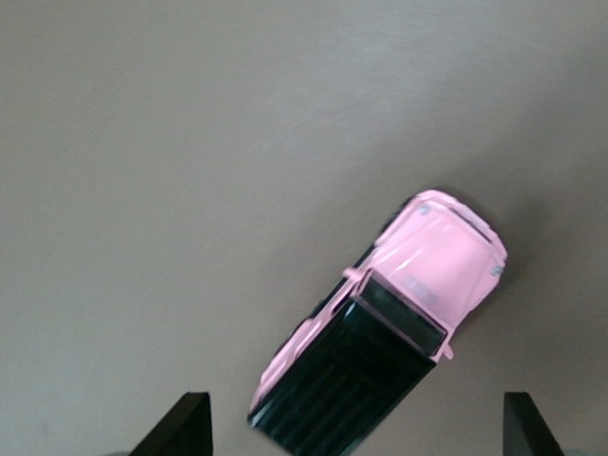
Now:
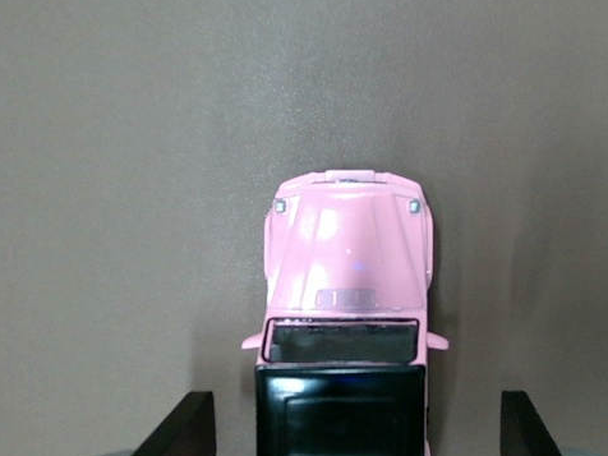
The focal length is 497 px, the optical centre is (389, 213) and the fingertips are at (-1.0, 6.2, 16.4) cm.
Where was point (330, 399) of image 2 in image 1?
[375, 340]
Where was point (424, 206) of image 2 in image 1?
[499, 274]
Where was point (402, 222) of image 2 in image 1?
[482, 273]
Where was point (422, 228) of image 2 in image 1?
[489, 284]
